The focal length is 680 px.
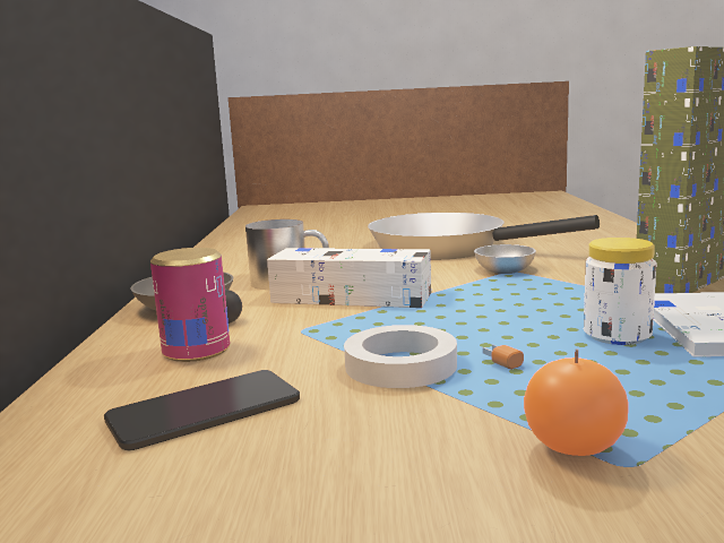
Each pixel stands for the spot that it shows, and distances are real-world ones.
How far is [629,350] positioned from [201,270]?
17.54 inches

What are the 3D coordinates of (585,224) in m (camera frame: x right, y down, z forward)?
(0.342, -0.072, 1.042)

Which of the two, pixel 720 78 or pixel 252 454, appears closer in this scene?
pixel 252 454

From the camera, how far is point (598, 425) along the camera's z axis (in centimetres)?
46.5

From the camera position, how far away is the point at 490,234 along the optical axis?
1137 mm

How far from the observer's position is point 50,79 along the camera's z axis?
2.760ft

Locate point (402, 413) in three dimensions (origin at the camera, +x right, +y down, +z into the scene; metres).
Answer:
(0.034, 0.121, 0.579)

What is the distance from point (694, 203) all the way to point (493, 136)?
1034 mm

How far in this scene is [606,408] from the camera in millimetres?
465

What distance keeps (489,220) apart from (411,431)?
76.7 cm

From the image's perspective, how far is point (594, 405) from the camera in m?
0.464

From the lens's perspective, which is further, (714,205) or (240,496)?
(714,205)

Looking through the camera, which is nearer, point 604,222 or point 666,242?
point 666,242

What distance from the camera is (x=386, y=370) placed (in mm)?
627

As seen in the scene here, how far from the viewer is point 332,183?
6.120ft

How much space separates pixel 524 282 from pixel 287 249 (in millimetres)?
338

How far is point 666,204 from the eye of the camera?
845 mm
